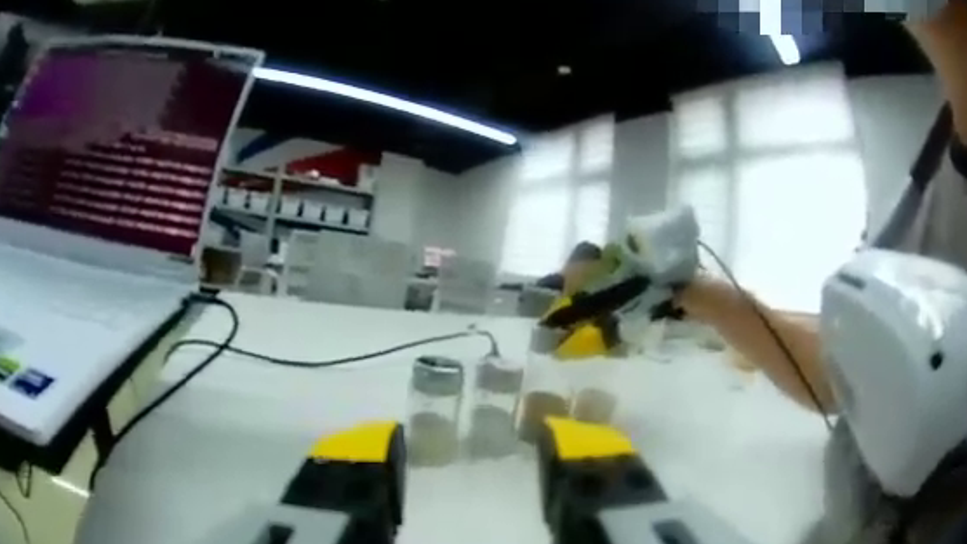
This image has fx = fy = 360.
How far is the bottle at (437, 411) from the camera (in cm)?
30.9
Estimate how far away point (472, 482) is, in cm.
26.2
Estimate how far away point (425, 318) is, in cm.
110.1
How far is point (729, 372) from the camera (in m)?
0.738
